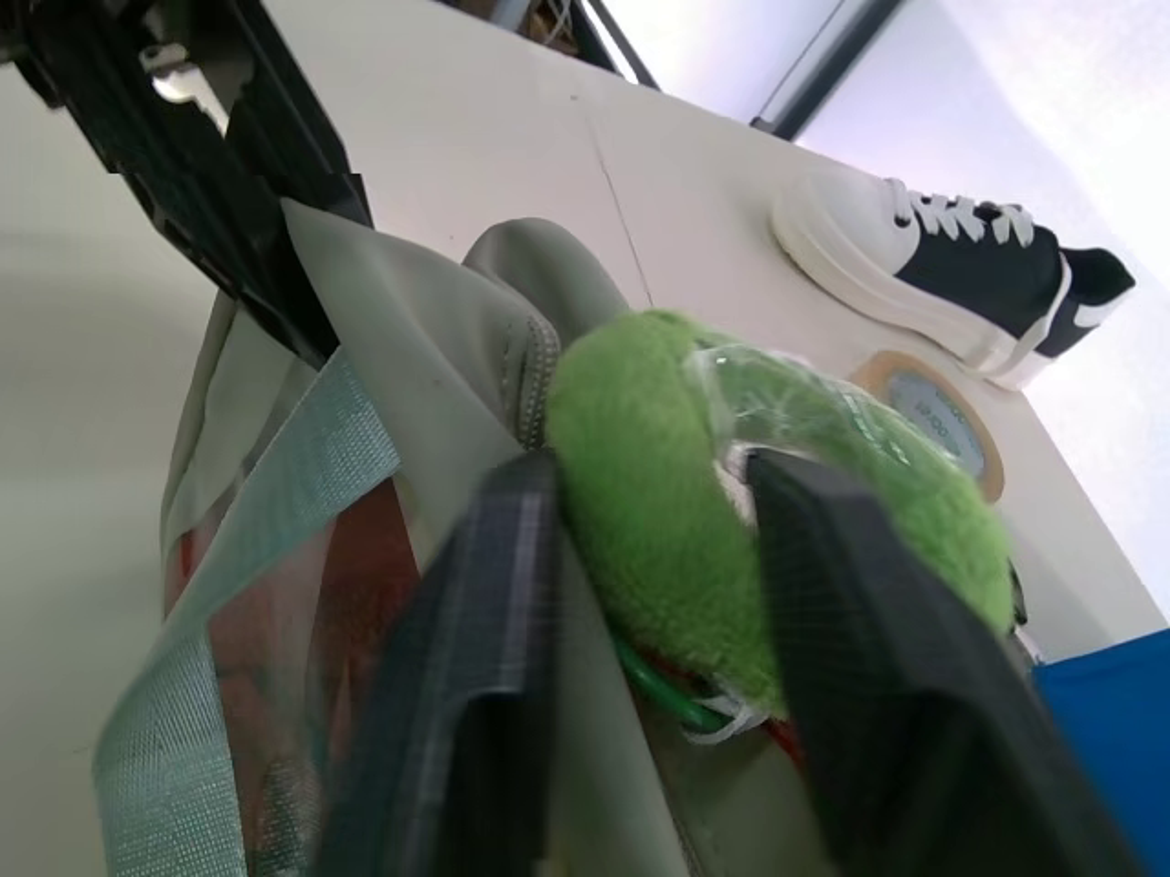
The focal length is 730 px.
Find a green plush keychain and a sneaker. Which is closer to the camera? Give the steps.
Green plush keychain: pixel (655, 393), depth ≈ 9.6 cm
Sneaker: pixel (964, 273), depth ≈ 50.7 cm
Compare the depths: 9.6 < 50.7
Closer to the camera: green plush keychain
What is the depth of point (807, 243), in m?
0.499
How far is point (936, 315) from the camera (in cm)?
53.1
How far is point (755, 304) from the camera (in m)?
0.462
